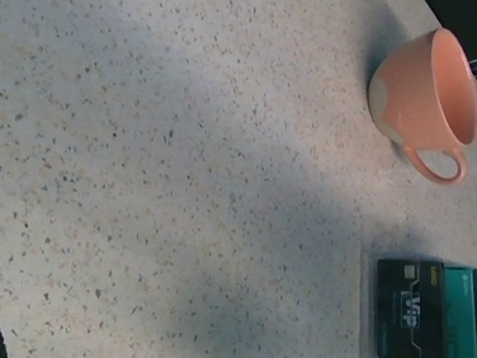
Q: Should the camera swing right or left to bring the dark card at x=409, y=310 toward the centre of the view?
a. right
b. left
A: a
Q: Should a centred tool travel towards or away from the right side of the frame to grab the dark card at x=409, y=310?
a. towards
b. away from
A: a
Q: I want a half-size crop that includes the teal card at x=462, y=304. Which half do I discard, left or right?
a. right
b. left
A: b
